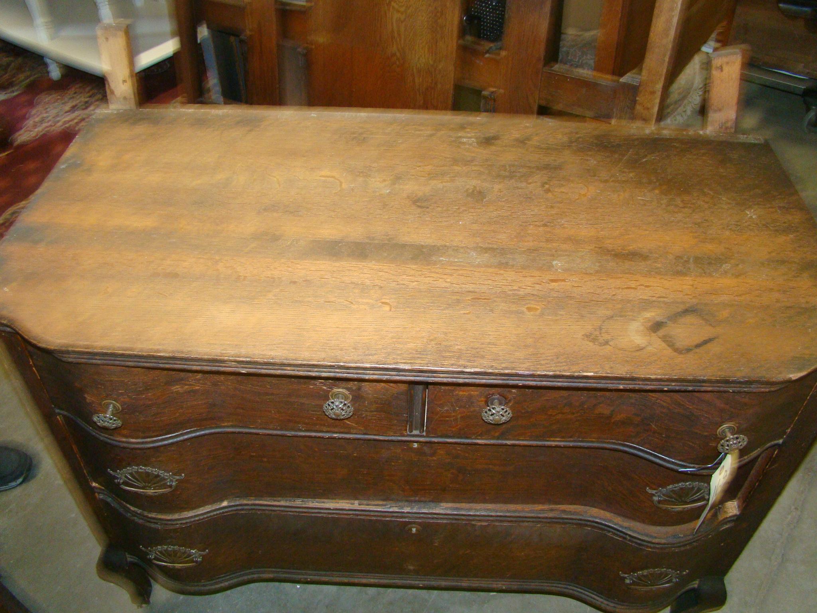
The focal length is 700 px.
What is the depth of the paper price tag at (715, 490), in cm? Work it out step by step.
Edge pixels: (739, 456), (695, 528)
Real size ≈ 14.0 cm
Size in the image = √((739 - 695)² + (528 - 456)²) = 84 px
Distance from the camera = focal length · real size / size in the image = 700 · 14.0 / 84 = 116.7 cm
